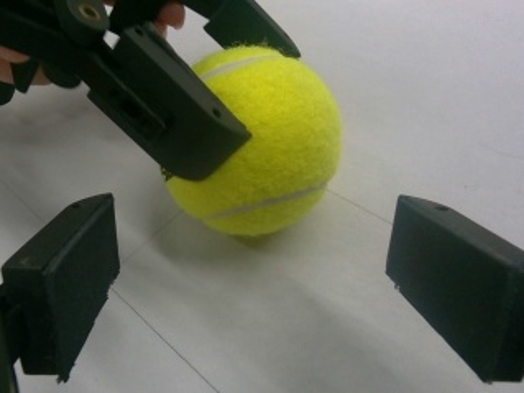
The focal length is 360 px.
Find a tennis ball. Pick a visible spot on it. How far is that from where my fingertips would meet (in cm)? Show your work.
Where the fingertips would meet: at (247, 217), depth ≈ 11.2 cm
Tennis ball: at (265, 188), depth ≈ 10.7 cm
Forward = object depth - fingertip depth = 10.7 - 11.2 = -0.5 cm
Right of the fingertips ≈ 0.5 cm
Down from the fingertips ≈ -0.9 cm
Straight-line distance = √(forward² + right² + down²) = √((-0.5)² + 0.5² + (-0.9)²) = 1.1 cm
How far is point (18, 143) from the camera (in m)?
0.193
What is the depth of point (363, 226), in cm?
14.7
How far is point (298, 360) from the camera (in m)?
0.116
